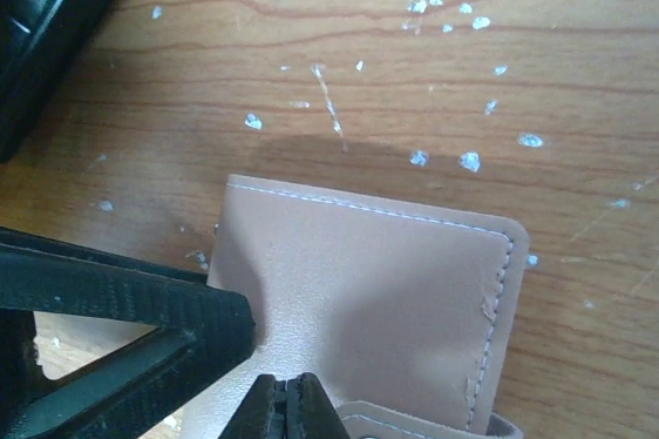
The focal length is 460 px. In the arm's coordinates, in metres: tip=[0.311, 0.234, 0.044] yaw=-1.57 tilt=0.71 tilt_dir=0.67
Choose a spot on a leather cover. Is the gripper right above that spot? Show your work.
Leather cover: pixel (386, 297)
Going straight down, the gripper lands at: (316, 378)
Error right in the picture ≈ 0.016 m
Error up in the picture ≈ 0.019 m
Picture right, in the arm's axes = (cos(yaw), sin(yaw)) = (cos(-1.57), sin(-1.57)) = (0.001, -1.000)
Picture up, in the arm's axes = (-sin(yaw), cos(yaw)) = (1.000, 0.001)
Move = error right × picture right + error up × picture up = 0.016 × (0.001, -1.000) + 0.019 × (1.000, 0.001) = (0.019, -0.016) m
Goal = tip + move = (0.311, 0.234) + (0.019, -0.016) = (0.330, 0.218) m
Distance to move = √(0.019² + (-0.016)²) = 0.025 m
Lined up (within 0.02 m)? 0.025 ≥ 0.02, so no
